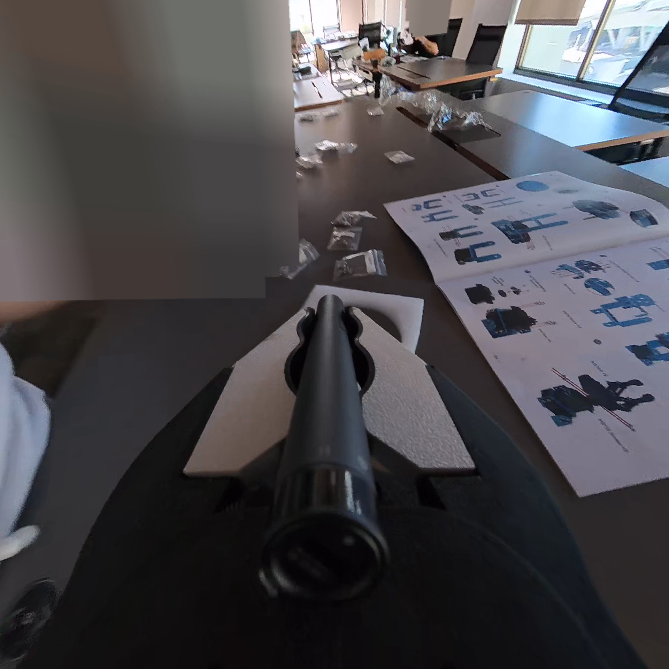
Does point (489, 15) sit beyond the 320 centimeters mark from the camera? Yes
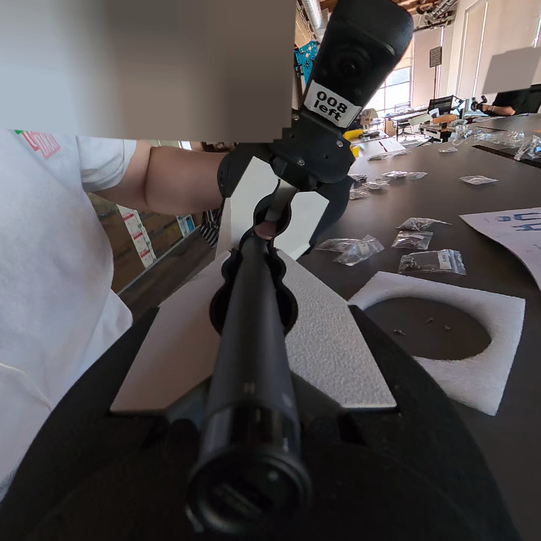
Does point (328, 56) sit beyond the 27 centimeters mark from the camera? No
